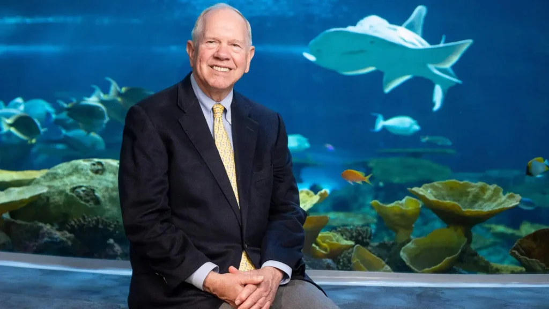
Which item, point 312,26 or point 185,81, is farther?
point 312,26

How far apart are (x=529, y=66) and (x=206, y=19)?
3219 millimetres

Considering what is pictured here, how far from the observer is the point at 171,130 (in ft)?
5.25

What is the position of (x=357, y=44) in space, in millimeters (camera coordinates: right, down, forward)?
(679, -893, 3994)

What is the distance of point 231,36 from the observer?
1634 mm

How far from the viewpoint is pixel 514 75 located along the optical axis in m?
3.95

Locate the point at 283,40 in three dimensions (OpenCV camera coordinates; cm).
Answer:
(8, -98, 420)

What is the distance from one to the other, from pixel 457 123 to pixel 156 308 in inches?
124

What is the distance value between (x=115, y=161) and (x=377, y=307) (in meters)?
2.49

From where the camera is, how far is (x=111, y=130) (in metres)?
4.25

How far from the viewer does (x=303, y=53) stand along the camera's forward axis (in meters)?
4.17

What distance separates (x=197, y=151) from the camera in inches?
63.1

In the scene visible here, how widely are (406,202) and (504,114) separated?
3.56ft

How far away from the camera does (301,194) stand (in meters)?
4.00

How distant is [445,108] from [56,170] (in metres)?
3.23

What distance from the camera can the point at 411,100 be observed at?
4.04 metres

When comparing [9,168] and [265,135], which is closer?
[265,135]

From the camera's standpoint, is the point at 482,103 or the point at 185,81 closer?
the point at 185,81

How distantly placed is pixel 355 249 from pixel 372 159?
754 mm

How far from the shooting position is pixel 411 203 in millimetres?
3883

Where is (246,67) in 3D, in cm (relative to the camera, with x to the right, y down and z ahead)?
(-10, -31, 174)
